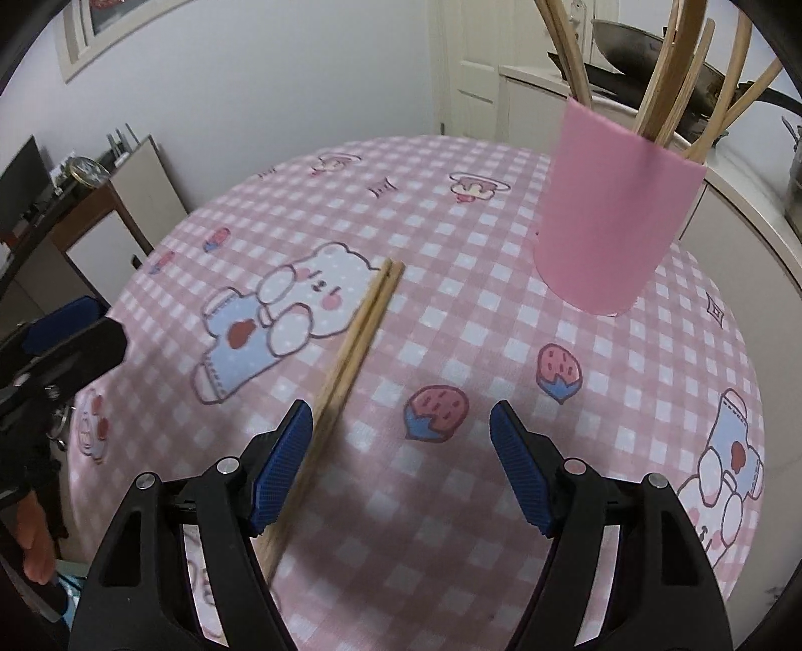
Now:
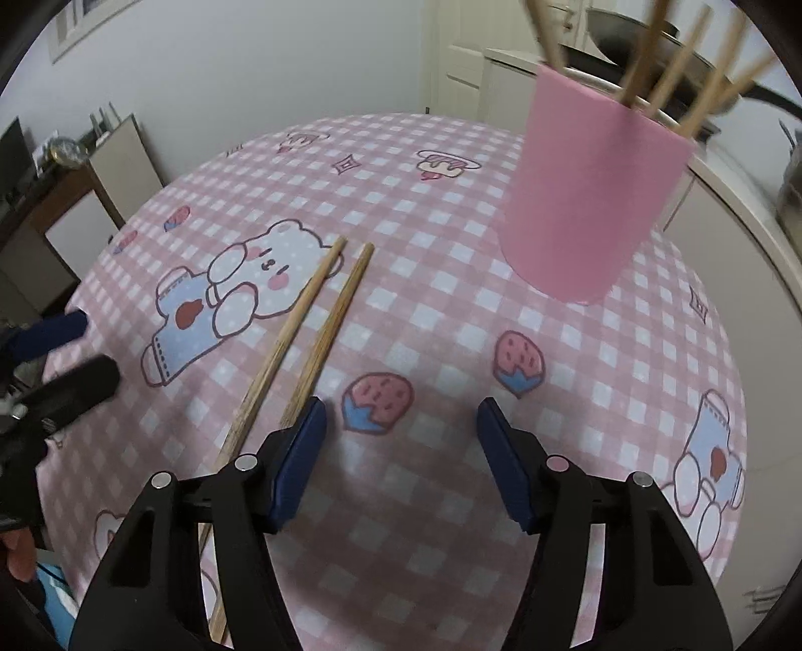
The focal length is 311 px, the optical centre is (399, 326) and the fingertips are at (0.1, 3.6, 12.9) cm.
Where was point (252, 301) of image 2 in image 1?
[307, 321]
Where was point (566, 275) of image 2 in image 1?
[596, 290]
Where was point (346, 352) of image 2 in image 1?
[404, 367]
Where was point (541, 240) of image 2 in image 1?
[574, 260]
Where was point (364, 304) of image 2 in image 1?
[417, 323]
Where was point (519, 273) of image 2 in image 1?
[553, 290]
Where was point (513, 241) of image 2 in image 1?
[547, 260]
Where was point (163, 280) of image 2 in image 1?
[209, 300]
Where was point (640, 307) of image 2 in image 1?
[663, 316]
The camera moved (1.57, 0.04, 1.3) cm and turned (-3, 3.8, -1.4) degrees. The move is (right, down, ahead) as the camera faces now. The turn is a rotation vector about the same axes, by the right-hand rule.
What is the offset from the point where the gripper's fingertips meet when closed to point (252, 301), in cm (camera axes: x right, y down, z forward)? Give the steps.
Match in image 1: (307, 321)
Lens distortion: too large to triangulate
Depth by eye: about 15.4 cm
Right of the camera: about -7.9 cm
Down from the camera: about -1.4 cm
From the fingertips = (right, down, depth) - fingertips = (-7.9, -1.4, 15.4) - (0.1, 3.6, 12.9) = (-8.0, -5.0, 2.5) cm
Would closing now pinch that exact spot? no
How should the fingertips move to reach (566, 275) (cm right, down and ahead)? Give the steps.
Match in image 1: (596, 290)
Lens distortion: too large to triangulate
Depth by eye: about 14.0 cm
Right of the camera: about 8.4 cm
Down from the camera: about -2.6 cm
From the fingertips = (right, down, depth) - fingertips = (8.4, -2.6, 14.0) - (0.1, 3.6, 12.9) = (8.3, -6.2, 1.1) cm
Would closing now pinch that exact spot? no
